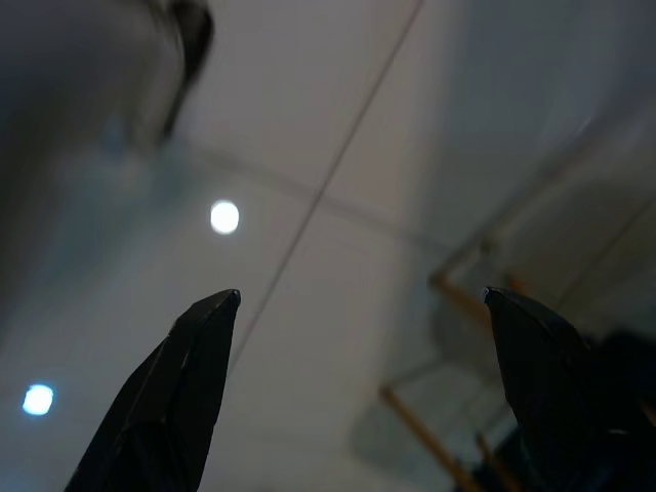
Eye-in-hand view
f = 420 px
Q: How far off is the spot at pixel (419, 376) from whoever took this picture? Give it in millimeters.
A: 927
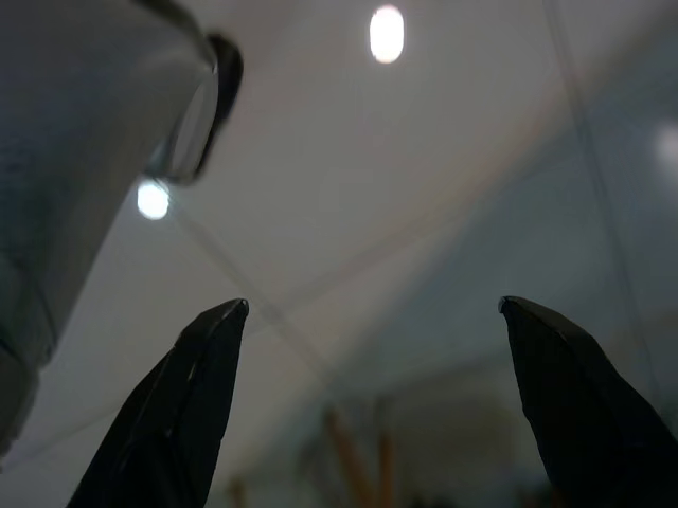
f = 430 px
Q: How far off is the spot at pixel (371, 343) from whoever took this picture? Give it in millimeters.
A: 837
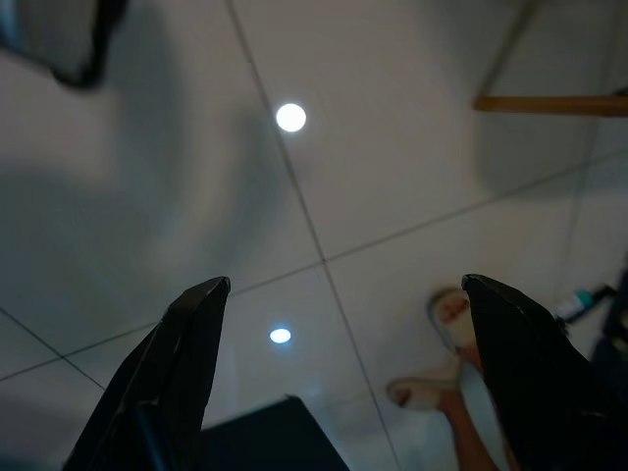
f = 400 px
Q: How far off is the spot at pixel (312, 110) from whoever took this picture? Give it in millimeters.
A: 663
